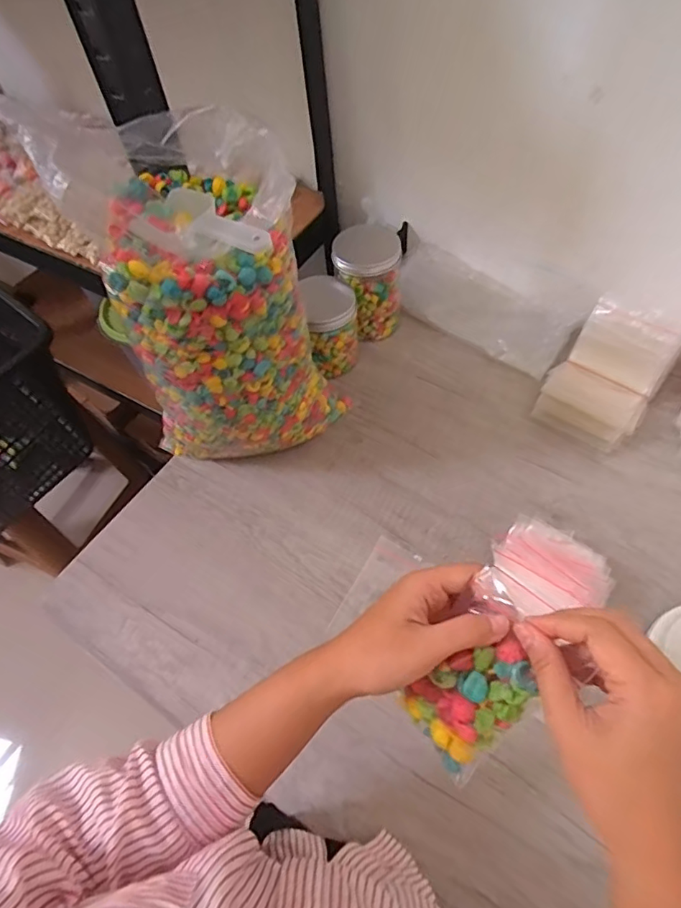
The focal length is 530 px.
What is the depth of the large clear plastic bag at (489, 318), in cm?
75.3
